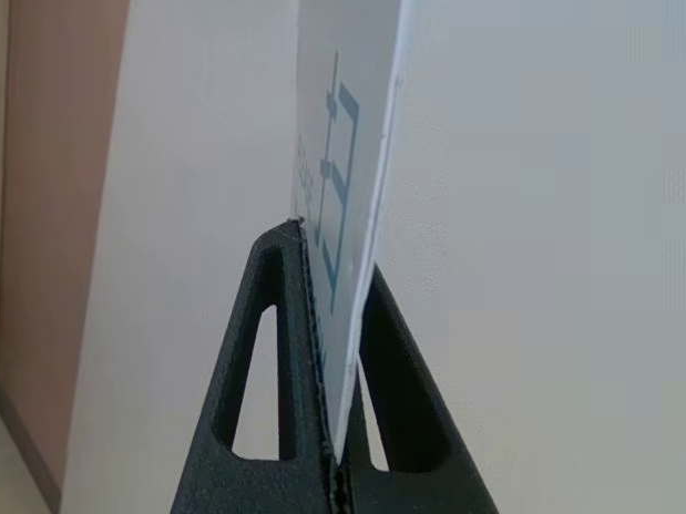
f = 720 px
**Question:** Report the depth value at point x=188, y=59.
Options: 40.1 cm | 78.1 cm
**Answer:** 40.1 cm

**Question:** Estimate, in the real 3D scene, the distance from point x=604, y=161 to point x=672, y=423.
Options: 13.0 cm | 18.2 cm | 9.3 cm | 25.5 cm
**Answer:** 9.3 cm

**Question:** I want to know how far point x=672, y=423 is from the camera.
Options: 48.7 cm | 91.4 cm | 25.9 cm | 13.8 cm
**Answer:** 25.9 cm

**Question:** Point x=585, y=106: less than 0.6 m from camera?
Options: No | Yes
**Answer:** Yes

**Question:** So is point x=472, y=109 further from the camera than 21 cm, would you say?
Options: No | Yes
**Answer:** Yes

